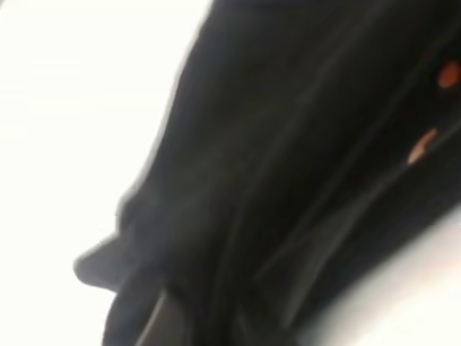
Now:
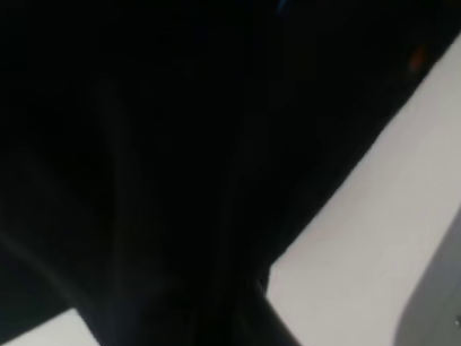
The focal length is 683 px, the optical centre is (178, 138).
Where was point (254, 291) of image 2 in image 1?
on the gripper
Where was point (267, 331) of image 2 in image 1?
on the gripper
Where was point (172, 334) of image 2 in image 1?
on the gripper
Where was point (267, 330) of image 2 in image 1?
on the gripper
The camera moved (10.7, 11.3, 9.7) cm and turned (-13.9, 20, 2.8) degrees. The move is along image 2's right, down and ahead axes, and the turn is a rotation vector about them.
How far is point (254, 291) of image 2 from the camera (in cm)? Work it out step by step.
In image 1: it moves with the camera, so can't triangulate
Estimated depth ≈ 11.2 cm
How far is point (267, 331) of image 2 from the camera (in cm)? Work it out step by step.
In image 1: it moves with the camera, so can't triangulate
Estimated depth ≈ 9.8 cm
